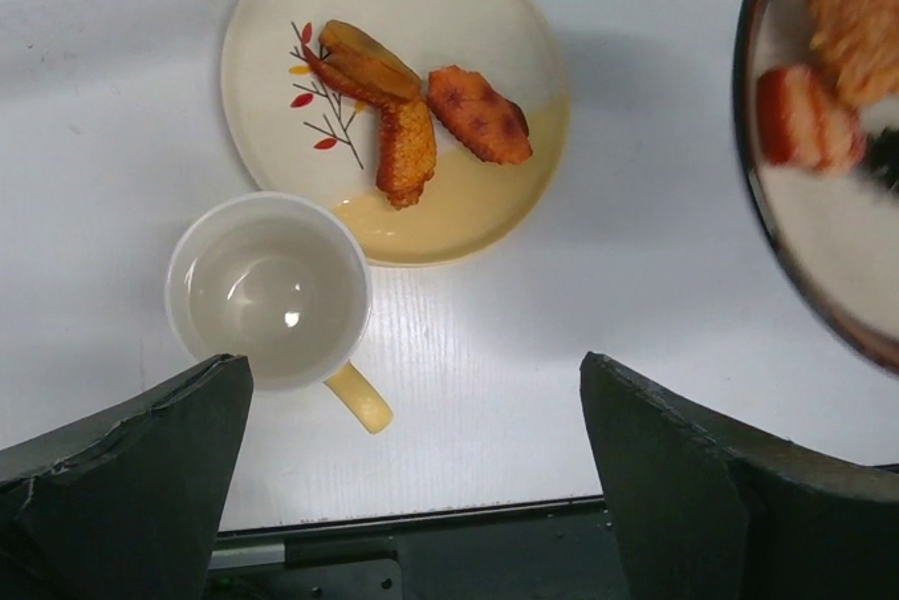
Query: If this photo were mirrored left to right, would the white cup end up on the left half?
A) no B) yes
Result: A
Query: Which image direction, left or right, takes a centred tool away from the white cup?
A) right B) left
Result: A
